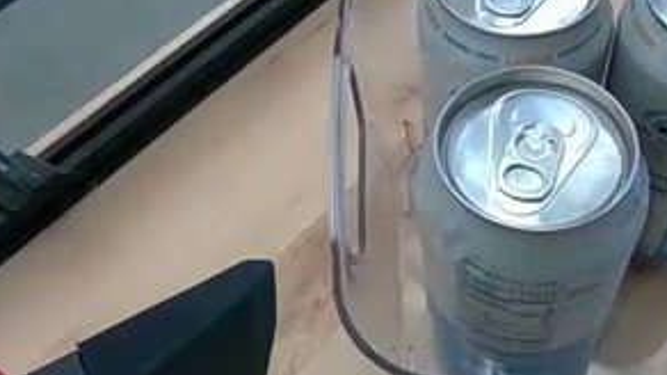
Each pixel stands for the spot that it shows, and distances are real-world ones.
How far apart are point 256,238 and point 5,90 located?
1608mm

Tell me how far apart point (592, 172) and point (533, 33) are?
0.184 feet

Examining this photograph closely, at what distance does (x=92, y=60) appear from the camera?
179.0 cm

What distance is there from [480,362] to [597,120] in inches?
3.49

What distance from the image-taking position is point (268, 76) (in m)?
0.394

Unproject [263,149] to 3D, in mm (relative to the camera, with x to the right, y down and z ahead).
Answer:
(-32, -18, 368)

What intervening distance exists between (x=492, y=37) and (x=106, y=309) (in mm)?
206

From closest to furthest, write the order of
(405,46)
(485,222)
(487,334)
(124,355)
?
(124,355)
(485,222)
(487,334)
(405,46)

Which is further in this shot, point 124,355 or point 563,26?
point 563,26

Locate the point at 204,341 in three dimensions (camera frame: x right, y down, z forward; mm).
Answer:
(-14, 17, 85)

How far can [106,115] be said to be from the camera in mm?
374

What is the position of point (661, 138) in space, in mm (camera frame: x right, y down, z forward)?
(108, -16, 232)

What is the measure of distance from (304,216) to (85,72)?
1.549 meters

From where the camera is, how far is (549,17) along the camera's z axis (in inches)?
8.75

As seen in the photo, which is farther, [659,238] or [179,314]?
[659,238]

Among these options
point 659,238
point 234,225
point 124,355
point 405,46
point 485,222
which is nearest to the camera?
point 124,355

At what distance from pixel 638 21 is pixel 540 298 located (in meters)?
0.094

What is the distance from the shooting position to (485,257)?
0.601ft

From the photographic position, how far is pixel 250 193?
1.164 feet

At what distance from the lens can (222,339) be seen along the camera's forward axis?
8.9cm

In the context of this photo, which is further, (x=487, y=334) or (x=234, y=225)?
(x=234, y=225)

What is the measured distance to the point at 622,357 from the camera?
0.926 ft

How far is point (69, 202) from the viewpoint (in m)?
0.362
